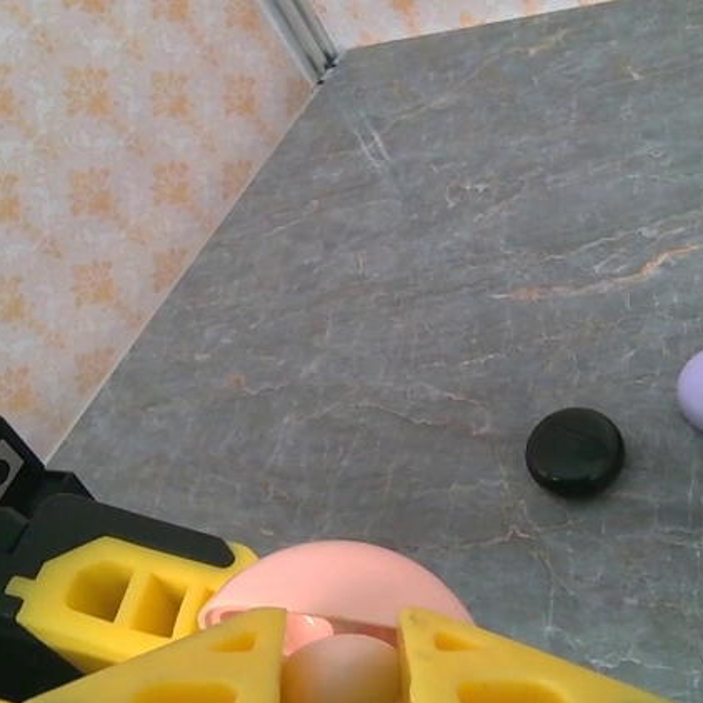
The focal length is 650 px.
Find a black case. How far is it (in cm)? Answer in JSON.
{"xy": [575, 450], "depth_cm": 32.7}
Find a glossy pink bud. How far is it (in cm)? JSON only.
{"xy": [340, 697], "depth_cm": 8.5}
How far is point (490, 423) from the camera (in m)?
0.384
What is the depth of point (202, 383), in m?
0.552
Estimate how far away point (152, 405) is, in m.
0.572
